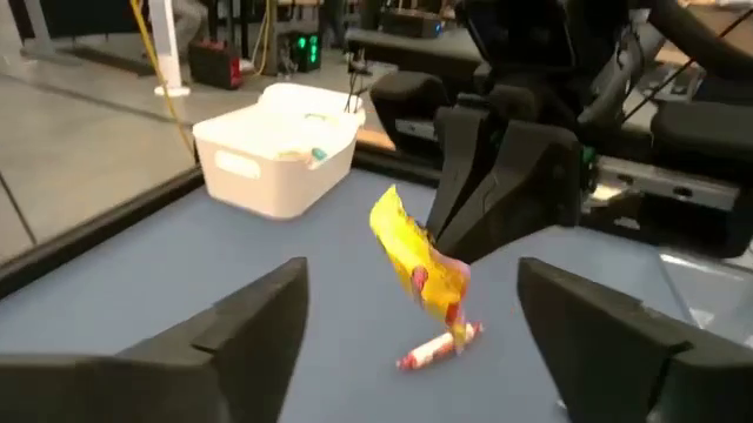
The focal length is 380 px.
Counting only the direction the gripper points, the packet near (420, 269) is ahead of the jaw tips by 29 mm.
The off-center distance of the packet near (420, 269) from the gripper centerline is 5 mm to the right.
